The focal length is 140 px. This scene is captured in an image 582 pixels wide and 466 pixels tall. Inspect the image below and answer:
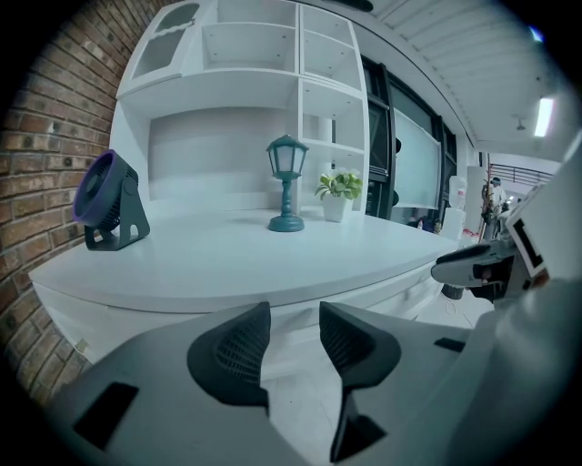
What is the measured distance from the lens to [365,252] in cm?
17.2

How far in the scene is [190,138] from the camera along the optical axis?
0.513 m

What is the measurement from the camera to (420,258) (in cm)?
15.2

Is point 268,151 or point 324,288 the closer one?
point 324,288

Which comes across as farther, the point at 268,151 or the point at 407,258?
the point at 268,151

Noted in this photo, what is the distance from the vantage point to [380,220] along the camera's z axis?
423 millimetres

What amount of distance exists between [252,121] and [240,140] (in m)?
0.122

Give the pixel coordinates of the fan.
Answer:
[109, 201]

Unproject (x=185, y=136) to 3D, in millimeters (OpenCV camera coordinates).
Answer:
(-541, -485, 501)

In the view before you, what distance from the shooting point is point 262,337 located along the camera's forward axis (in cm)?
9.5

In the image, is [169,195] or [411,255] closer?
[411,255]

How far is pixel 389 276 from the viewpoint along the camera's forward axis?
134mm

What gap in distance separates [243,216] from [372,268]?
1.345 ft

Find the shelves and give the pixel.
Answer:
(227, 82)

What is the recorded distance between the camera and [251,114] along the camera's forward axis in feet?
1.849

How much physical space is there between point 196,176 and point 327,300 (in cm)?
78.0

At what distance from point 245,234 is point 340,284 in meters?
0.190

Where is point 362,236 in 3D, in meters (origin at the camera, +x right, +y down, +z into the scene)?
(0.131, 0.005, 0.246)

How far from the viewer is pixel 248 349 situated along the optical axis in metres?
0.078
